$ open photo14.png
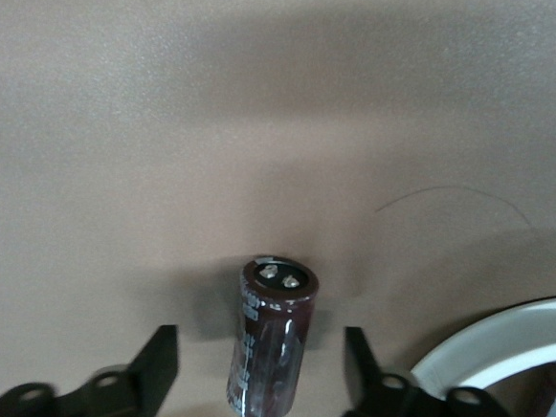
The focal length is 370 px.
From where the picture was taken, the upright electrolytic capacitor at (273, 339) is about 13.3 centimeters away.
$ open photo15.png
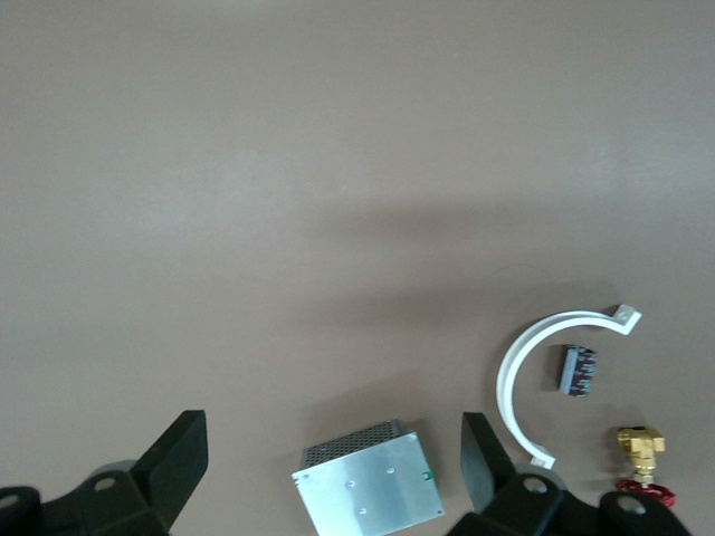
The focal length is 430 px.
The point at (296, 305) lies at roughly 44.3 centimeters from the camera.
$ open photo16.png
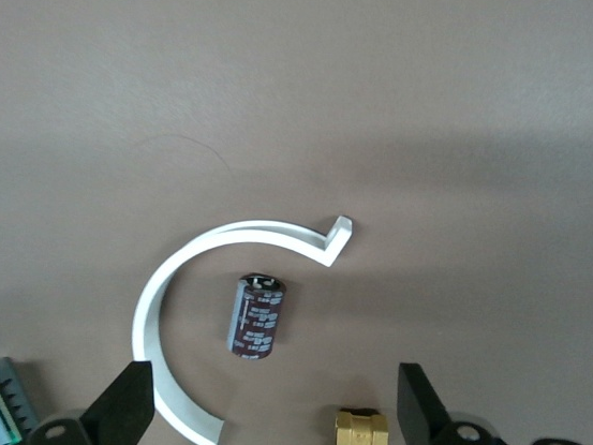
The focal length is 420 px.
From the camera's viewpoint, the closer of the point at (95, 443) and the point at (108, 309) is the point at (95, 443).
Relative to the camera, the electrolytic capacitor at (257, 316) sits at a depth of 25.0 centimeters.
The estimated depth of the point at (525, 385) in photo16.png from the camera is 27.8 centimeters.
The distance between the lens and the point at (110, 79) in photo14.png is 13.2 centimeters.
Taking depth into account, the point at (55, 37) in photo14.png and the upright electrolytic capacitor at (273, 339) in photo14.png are 12.9 centimeters apart.
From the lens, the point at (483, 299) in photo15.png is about 44.5 centimeters away.
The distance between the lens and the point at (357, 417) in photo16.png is 28.0 centimeters.
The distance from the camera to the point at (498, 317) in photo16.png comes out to 26.9 centimeters.
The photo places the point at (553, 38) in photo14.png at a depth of 12.0 centimeters.
